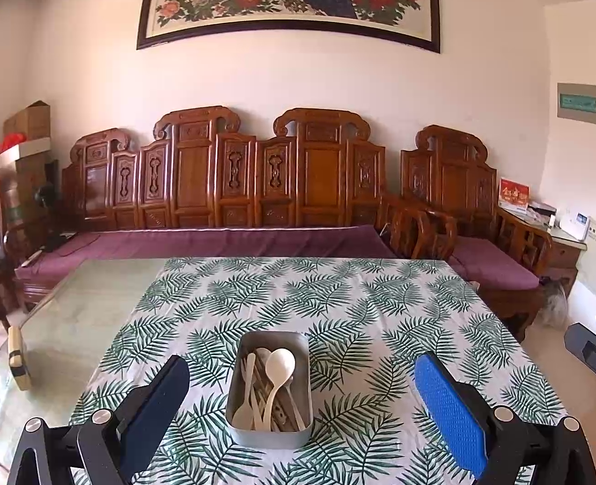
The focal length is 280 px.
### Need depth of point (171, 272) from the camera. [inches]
approximately 31.3in

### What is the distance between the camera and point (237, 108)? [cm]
approximately 144.4cm

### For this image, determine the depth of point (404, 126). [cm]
approximately 147.9cm

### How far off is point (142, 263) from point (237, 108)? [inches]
approximately 40.6in

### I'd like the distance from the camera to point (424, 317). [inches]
approximately 24.7in

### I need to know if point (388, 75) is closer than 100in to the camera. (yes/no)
yes

